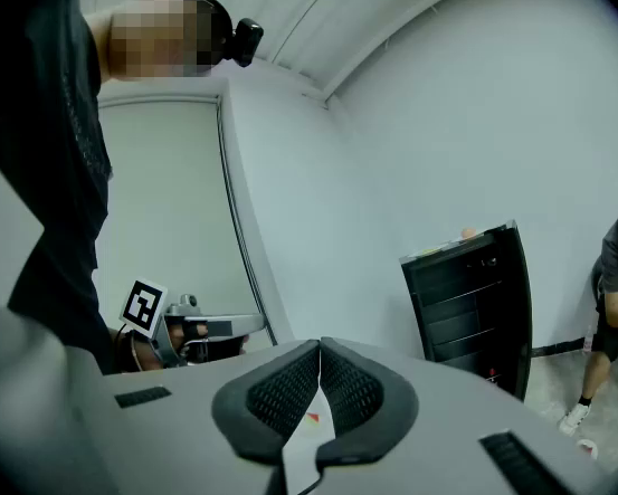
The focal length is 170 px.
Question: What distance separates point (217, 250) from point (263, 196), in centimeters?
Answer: 34.4 cm

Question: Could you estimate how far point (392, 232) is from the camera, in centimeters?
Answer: 123.6 cm

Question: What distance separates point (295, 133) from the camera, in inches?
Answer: 41.8 in

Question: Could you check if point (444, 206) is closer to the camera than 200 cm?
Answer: Yep

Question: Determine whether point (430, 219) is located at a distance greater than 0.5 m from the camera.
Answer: Yep

